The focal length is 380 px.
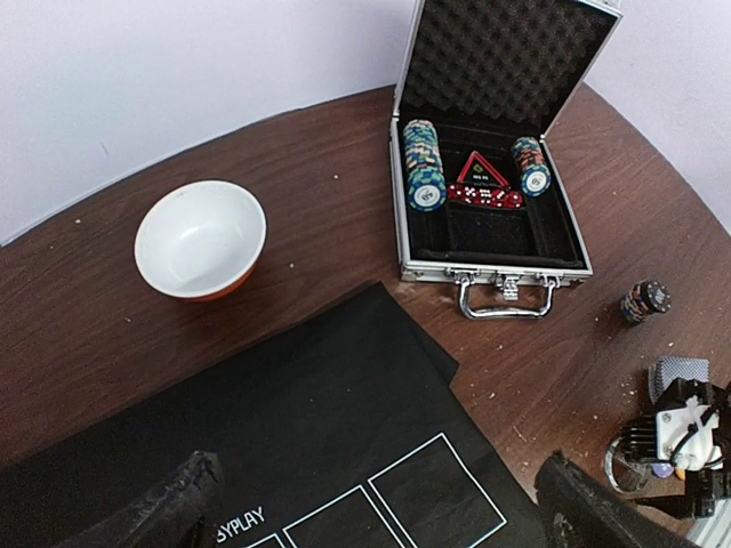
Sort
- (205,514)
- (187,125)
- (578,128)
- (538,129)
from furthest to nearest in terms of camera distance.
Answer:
1. (578,128)
2. (538,129)
3. (187,125)
4. (205,514)

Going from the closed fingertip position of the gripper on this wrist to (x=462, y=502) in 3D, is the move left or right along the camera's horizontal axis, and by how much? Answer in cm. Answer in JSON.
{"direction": "right", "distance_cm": 6.7}

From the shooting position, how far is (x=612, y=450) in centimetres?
30.5

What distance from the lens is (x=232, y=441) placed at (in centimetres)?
27.1

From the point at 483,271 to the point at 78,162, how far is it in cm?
46.6

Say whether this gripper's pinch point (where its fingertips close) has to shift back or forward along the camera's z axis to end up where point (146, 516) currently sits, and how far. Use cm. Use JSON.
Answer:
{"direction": "back", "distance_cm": 3.4}

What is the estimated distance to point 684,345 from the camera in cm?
37.5

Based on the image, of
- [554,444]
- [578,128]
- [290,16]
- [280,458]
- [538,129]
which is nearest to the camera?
[280,458]

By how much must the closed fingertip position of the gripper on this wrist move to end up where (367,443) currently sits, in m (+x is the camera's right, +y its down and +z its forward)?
(-0.008, 0.071, 0.190)

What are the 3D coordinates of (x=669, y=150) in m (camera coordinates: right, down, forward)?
(0.578, -0.267, 0.574)

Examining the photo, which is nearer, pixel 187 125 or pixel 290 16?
pixel 290 16

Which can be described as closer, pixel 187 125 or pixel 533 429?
pixel 533 429

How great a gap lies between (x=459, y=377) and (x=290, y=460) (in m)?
0.159

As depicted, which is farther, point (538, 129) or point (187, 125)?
point (538, 129)

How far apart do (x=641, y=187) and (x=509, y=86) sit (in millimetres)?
299

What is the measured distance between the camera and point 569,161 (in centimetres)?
49.2

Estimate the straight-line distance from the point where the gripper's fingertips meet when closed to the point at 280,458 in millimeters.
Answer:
209

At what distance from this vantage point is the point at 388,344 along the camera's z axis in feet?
1.040

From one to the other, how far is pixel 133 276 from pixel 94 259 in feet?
0.194

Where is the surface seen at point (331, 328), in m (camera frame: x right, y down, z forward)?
(-0.038, 0.036, 0.320)

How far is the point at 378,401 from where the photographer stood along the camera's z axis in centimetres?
29.9

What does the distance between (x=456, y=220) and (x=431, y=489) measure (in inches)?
10.36

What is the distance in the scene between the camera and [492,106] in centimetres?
42.6

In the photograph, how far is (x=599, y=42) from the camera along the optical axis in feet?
1.009

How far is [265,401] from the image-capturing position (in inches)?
11.34

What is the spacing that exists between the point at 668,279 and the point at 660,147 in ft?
1.179

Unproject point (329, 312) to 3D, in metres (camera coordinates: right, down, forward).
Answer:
(-0.040, 0.023, 0.327)
